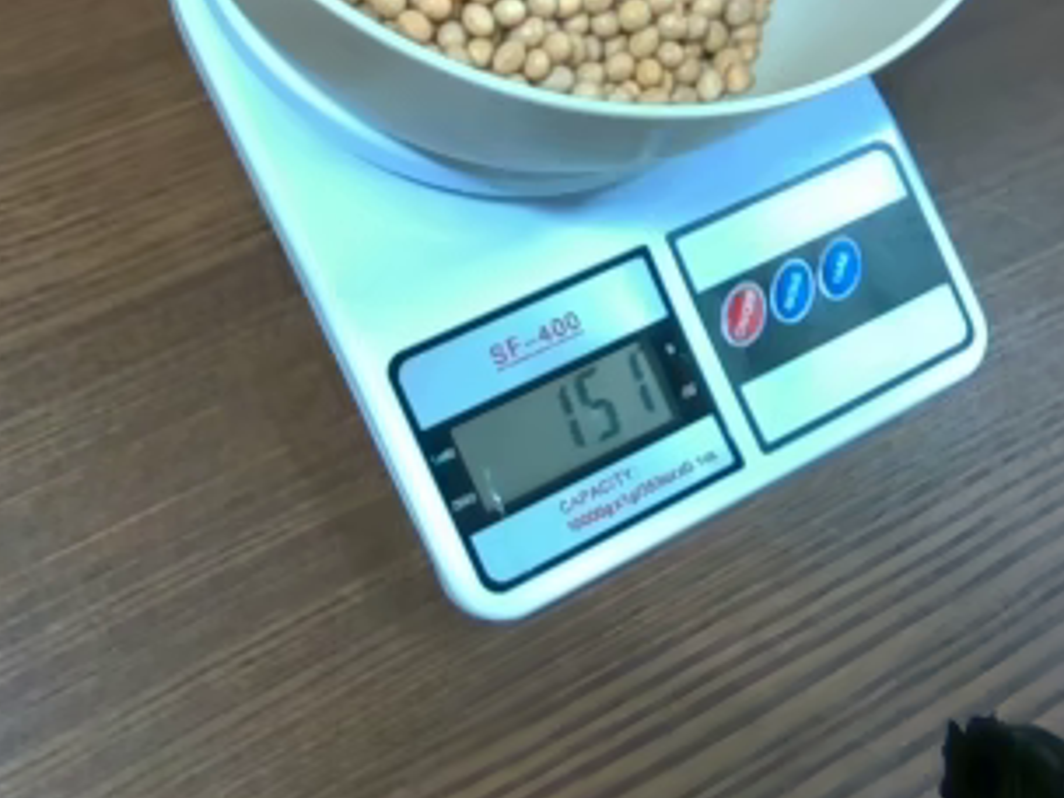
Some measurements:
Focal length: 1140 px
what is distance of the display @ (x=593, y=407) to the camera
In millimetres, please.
252 millimetres or so.
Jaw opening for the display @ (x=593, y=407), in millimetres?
Close to 20 millimetres.
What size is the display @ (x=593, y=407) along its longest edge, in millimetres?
Looks like 48 millimetres.
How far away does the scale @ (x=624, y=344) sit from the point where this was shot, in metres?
Maybe 0.255 metres.
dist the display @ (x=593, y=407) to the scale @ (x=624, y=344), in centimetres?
Roughly 1.6 centimetres in a straight line.
